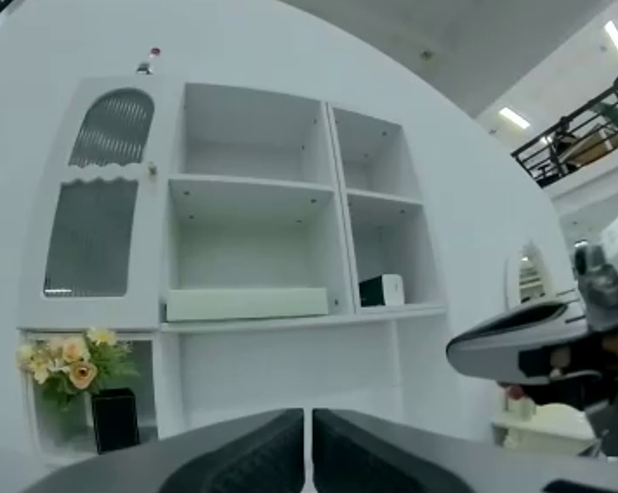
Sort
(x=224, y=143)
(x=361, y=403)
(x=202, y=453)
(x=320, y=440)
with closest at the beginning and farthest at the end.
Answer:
(x=202, y=453)
(x=320, y=440)
(x=361, y=403)
(x=224, y=143)

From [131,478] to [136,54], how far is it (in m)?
1.45

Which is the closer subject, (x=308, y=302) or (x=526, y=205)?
(x=308, y=302)

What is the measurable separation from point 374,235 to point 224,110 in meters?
0.64

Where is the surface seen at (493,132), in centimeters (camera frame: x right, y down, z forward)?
(407.2, -260.7, 499.1)

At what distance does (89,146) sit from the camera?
479 mm

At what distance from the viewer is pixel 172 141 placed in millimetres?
542

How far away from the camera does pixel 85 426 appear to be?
435 mm

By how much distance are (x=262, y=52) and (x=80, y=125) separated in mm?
962

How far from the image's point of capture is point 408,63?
411.1 cm

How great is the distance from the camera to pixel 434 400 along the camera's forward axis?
2.136 ft

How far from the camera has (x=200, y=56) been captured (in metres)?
1.00

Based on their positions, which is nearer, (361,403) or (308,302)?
(308,302)

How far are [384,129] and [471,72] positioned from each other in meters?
5.28

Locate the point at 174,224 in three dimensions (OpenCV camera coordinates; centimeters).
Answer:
(-32.7, -5.8, 59.7)

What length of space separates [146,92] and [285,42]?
98.6 centimetres

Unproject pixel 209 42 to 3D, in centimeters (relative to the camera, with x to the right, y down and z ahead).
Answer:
(-46.0, -98.2, 105.0)

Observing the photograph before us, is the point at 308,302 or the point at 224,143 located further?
the point at 224,143

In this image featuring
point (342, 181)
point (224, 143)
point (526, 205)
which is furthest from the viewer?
point (526, 205)

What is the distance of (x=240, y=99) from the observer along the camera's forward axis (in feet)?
2.31

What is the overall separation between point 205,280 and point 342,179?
46.5cm

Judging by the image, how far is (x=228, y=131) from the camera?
810 mm

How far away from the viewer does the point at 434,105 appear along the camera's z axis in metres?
1.48
